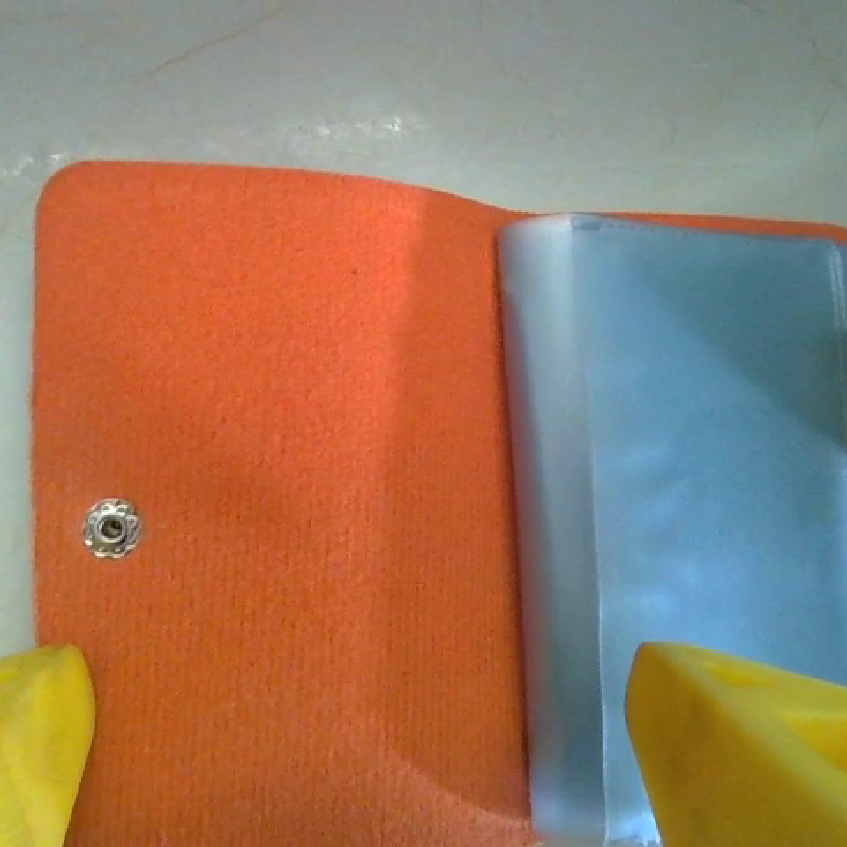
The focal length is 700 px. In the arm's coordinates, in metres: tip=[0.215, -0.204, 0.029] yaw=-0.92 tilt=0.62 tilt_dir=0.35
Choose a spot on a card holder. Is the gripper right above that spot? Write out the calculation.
Card holder: pixel (260, 353)
Going straight down, the gripper lands at: (347, 669)
Error right in the picture ≈ -0.012 m
Error up in the picture ≈ 0.047 m
Picture right, in the arm's axes = (cos(yaw), sin(yaw)) = (cos(-0.92), sin(-0.92)) = (0.606, -0.796)
Picture up, in the arm's axes = (-sin(yaw), cos(yaw)) = (0.796, 0.606)
Move = error right × picture right + error up × picture up = -0.012 × (0.606, -0.796) + 0.047 × (0.796, 0.606) = (0.030, 0.038) m
Goal = tip + move = (0.215, -0.204) + (0.030, 0.038) = (0.245, -0.166) m
Distance to move = √(0.030² + 0.038²) = 0.048 m
Lined up (within 0.02 m)? 0.048 ≥ 0.02, so no
